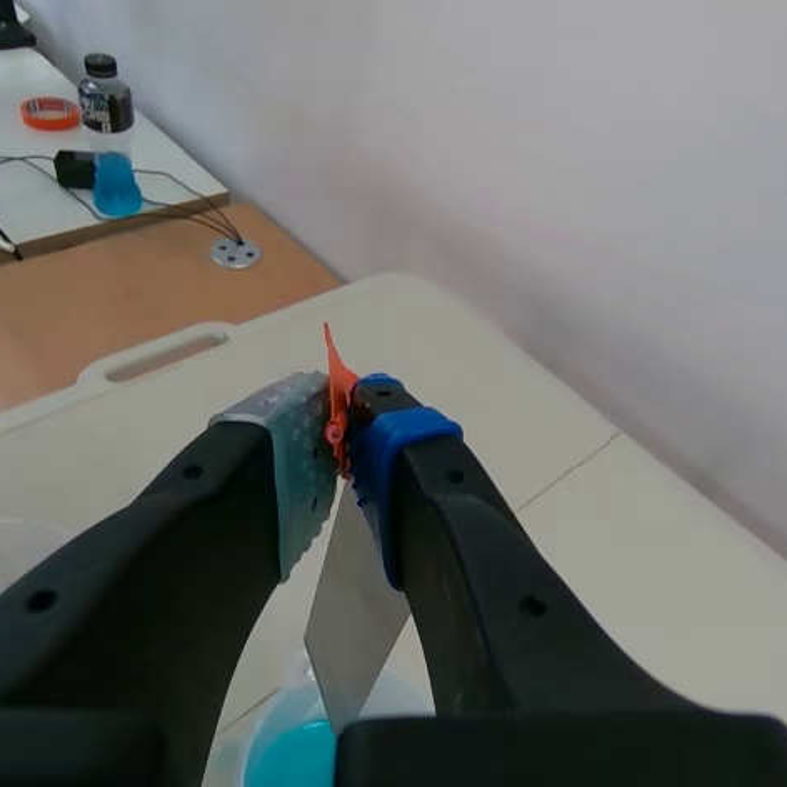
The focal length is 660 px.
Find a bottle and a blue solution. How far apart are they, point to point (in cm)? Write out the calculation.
Bottle: pixel (105, 102), depth ≈ 84.9 cm
Blue solution: pixel (117, 194), depth ≈ 95.8 cm
Difference across the image ≈ 9.5 cm
Depth difference = 95.8 − 84.9 = 10.9 cm
Total distance = √(difference across the image² + depth difference²) = √(9.5² + 10.9²) = 14.5 cm
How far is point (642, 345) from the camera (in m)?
0.67
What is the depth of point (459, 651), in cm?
7.1
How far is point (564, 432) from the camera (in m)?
0.54
